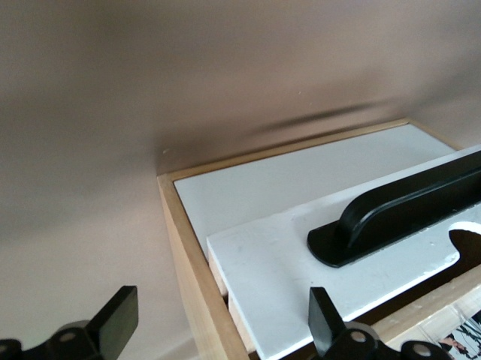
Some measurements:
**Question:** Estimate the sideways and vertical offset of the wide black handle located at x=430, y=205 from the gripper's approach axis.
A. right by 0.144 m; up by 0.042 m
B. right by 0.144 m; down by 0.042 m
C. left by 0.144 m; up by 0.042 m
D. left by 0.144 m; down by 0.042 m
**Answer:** A. right by 0.144 m; up by 0.042 m

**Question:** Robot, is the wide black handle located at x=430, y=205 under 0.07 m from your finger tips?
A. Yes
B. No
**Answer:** B. No

